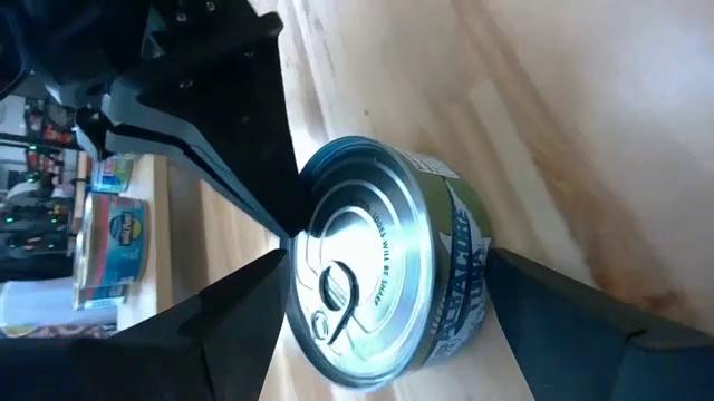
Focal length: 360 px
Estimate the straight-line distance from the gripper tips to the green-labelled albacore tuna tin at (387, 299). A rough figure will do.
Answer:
Roughly 1 cm.
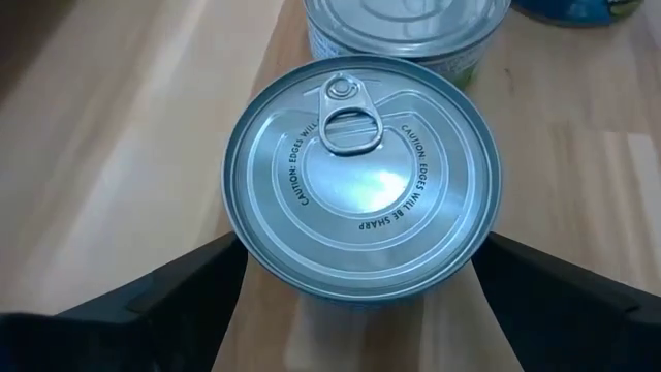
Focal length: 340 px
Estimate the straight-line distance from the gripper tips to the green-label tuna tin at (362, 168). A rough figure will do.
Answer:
Roughly 3 cm.
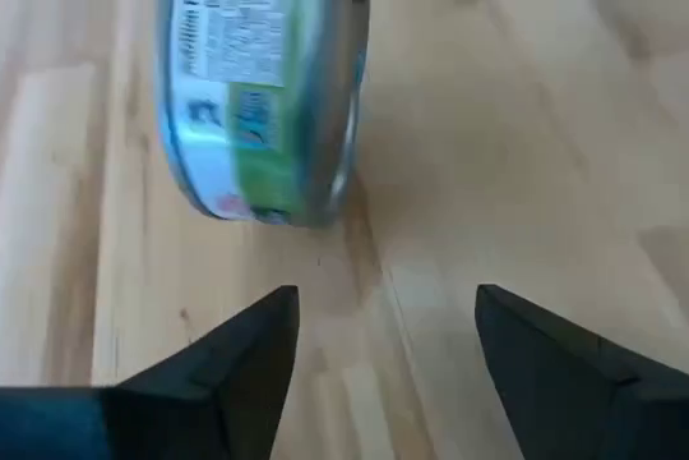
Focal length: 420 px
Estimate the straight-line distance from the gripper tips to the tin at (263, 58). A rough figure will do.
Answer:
Roughly 7 cm.
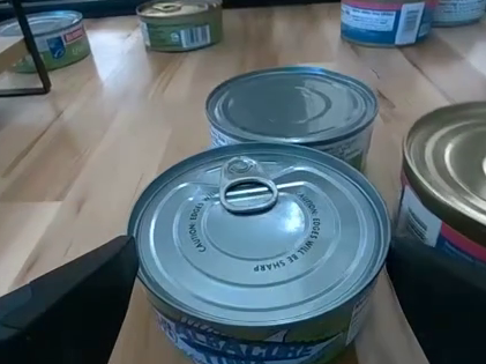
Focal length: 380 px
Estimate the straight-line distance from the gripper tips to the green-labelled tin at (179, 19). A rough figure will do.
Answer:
Roughly 29 cm.
